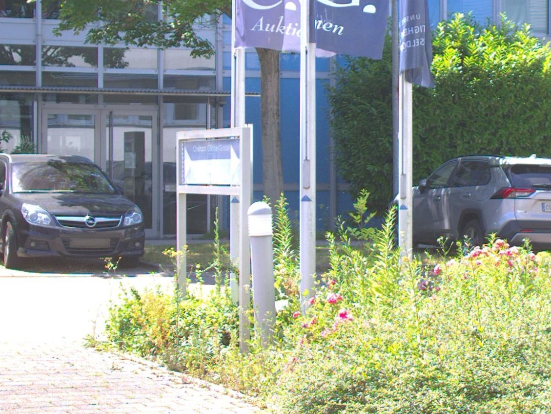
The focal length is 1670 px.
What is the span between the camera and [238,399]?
1037 cm

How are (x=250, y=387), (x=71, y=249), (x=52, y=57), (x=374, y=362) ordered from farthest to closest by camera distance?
(x=52, y=57), (x=71, y=249), (x=250, y=387), (x=374, y=362)

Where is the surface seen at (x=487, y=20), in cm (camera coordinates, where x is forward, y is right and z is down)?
(3170, 404, -353)

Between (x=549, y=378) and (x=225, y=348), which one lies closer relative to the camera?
(x=549, y=378)

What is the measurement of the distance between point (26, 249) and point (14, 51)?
12233 mm

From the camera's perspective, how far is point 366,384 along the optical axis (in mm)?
8541

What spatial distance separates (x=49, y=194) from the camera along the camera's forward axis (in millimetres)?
21641

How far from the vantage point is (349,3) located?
11382mm

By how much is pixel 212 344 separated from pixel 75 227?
9.60 meters

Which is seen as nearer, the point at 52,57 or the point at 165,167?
the point at 52,57

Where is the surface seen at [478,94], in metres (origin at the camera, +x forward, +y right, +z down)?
(29.83, 3.63, -2.01)

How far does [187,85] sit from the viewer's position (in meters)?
36.1

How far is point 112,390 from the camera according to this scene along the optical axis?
424 inches

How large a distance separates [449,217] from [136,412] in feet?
53.0

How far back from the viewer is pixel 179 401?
10406 millimetres

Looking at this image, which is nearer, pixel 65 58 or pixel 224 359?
pixel 224 359

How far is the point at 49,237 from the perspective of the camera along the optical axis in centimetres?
2129

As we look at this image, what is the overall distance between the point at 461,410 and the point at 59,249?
1425 centimetres

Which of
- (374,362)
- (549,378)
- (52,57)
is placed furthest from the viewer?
(52,57)

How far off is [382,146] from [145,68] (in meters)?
5.19

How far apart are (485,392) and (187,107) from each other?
2884 centimetres

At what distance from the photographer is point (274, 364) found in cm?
1010

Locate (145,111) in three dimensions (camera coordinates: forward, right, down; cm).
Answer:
(3251, -251, -184)
